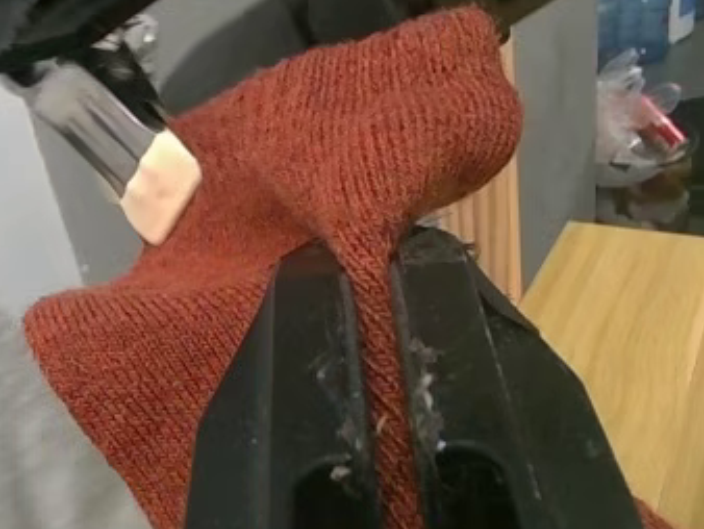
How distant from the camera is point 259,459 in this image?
0.215 ft

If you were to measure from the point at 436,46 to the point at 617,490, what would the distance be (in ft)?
0.202

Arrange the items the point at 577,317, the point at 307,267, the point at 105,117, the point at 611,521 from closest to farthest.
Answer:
the point at 611,521
the point at 307,267
the point at 105,117
the point at 577,317

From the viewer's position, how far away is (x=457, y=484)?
2.60 inches

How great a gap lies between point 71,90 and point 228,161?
4.0 cm

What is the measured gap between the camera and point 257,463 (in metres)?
0.066

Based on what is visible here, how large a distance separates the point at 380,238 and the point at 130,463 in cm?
4.4

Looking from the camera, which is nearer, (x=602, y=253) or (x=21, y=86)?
(x=21, y=86)

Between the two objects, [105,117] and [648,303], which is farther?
[648,303]

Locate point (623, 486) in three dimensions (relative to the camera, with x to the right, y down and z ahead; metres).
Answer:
(0.020, 0.017, 0.064)

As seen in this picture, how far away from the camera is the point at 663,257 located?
0.506 m

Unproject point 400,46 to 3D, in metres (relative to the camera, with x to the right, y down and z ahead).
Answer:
(0.006, -0.028, 0.106)

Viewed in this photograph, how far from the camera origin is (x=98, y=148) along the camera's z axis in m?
0.134

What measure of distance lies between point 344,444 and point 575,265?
0.456 metres

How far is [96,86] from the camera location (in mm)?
134

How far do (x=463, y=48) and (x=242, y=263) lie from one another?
0.130ft

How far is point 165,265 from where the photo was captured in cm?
11.4

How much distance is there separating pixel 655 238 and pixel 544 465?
493 mm

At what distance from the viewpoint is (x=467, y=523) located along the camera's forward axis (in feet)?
0.218

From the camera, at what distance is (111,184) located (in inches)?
5.29

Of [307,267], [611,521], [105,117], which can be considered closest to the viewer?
[611,521]

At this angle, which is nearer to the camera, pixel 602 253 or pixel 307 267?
pixel 307 267

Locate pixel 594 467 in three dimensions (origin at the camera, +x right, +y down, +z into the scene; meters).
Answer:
(0.019, 0.016, 0.065)
